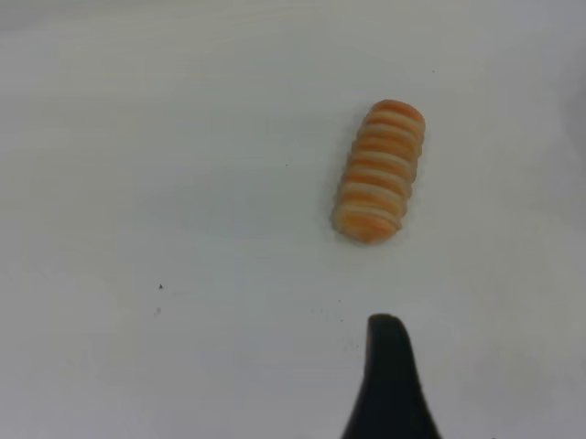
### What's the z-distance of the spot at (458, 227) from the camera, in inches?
21 inches.

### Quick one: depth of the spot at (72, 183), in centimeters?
52 centimeters.

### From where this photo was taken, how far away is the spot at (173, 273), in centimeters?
49 centimeters.

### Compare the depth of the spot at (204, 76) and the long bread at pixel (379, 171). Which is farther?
The spot at (204, 76).

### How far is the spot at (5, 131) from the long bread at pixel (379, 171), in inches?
14 inches.

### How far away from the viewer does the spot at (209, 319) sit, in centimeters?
47 centimeters.

